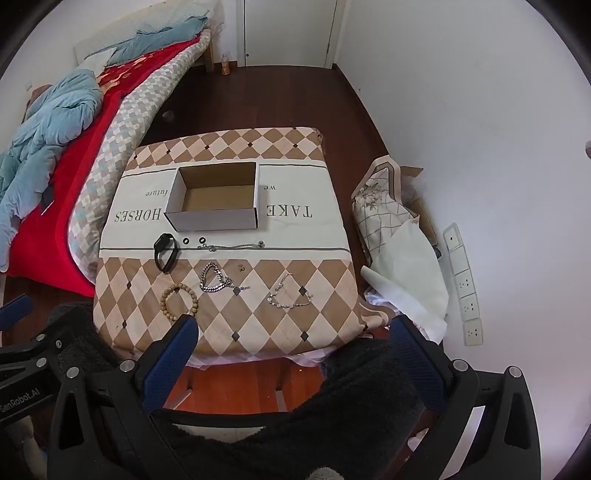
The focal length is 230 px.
- Distance, the surface at x=192, y=321 to the surface at x=186, y=117?
A. 78.8cm B. 731.2cm C. 347.9cm D. 165.6cm
- D
- How far back from the lens is the surface at x=186, y=117?
A. 240.0cm B. 65.8cm C. 125.7cm
- C
- the depth at the surface at x=328, y=178?
A. 52.8cm B. 135.1cm C. 216.1cm D. 84.4cm
- A
- Based on this photo, what's the distance between the surface at x=336, y=274 and the surface at x=477, y=341?
A. 60.6cm B. 133.2cm
- A
